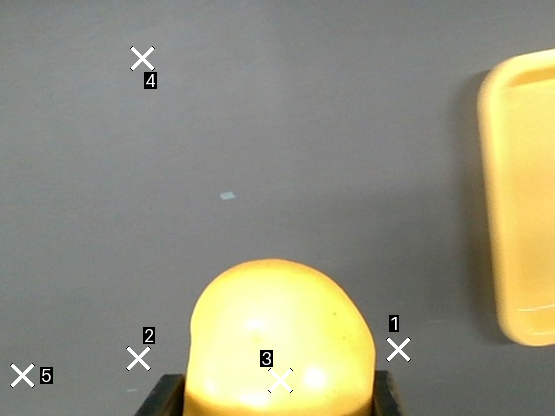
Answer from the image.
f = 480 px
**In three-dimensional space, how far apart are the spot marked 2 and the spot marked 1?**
25.7 cm

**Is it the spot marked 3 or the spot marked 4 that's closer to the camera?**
the spot marked 3

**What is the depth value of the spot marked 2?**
47.3 cm

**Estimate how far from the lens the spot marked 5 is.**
48.0 cm

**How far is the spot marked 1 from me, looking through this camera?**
46.4 cm

